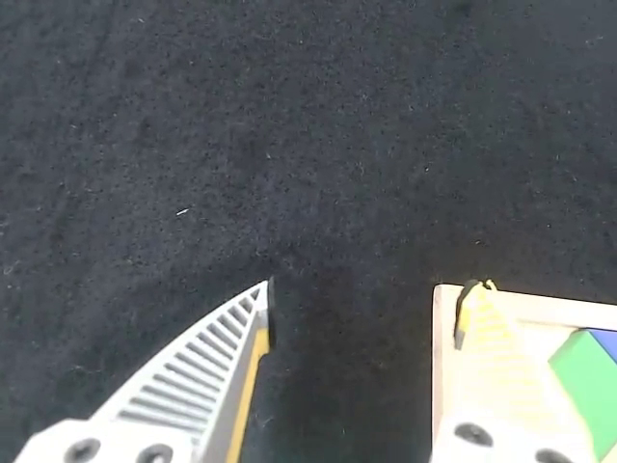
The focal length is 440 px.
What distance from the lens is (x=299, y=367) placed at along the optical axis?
157mm

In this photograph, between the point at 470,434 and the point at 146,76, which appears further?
the point at 146,76

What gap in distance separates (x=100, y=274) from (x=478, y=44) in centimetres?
19.4

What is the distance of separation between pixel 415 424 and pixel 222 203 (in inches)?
4.25

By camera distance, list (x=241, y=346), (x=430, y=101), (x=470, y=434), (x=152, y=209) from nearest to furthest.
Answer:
(x=470, y=434) < (x=241, y=346) < (x=152, y=209) < (x=430, y=101)

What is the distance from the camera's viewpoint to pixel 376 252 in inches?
6.81

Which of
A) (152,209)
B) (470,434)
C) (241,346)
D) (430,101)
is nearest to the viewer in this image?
(470,434)

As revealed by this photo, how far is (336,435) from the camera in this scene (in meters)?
0.154

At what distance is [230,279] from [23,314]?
0.070 metres

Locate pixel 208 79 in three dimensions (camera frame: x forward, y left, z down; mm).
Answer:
(182, 37, -61)

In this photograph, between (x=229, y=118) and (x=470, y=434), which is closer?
(x=470, y=434)

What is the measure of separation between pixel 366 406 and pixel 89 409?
9.4cm

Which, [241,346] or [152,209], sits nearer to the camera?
[241,346]

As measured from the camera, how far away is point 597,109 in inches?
8.25

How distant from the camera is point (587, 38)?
22.1cm

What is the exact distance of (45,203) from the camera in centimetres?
15.9

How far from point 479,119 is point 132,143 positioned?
149 millimetres

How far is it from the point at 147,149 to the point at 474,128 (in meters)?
0.140

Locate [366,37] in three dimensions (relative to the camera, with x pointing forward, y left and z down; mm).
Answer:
(200, -31, -86)

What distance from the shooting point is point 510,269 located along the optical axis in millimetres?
180

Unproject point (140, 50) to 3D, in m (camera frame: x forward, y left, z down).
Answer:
(0.181, 0.065, -0.072)

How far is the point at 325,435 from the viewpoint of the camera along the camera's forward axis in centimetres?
15.3

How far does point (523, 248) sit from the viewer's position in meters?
0.184
